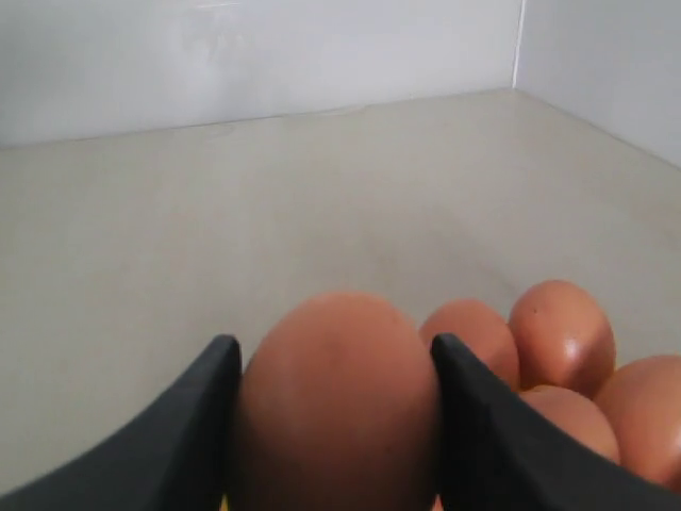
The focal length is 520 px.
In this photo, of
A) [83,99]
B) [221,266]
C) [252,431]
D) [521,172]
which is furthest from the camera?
[83,99]

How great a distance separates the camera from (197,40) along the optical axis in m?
0.64

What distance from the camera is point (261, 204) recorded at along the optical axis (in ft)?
1.58

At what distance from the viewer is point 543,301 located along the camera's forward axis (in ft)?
0.72

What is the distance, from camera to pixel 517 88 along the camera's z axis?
74.6 cm

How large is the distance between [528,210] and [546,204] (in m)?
0.02

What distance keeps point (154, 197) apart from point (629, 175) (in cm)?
44.7

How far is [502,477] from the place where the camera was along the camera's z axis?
7.2cm

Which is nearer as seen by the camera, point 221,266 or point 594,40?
point 221,266

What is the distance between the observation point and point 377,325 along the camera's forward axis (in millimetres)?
98

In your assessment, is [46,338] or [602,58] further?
[602,58]

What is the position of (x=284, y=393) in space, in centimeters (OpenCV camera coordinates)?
(-0.9, 2.7, 8.8)

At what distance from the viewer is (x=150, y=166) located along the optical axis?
1.901 ft

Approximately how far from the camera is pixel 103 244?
434 millimetres

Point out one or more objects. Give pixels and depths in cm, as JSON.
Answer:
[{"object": "held egg", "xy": [561, 335], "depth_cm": 20.8}, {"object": "brown egg", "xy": [335, 405], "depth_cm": 8.5}]

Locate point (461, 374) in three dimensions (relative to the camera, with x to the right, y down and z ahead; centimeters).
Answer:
(2.2, 2.6, 9.6)

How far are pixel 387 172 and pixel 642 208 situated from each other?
0.22 meters

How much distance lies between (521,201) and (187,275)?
28.6cm
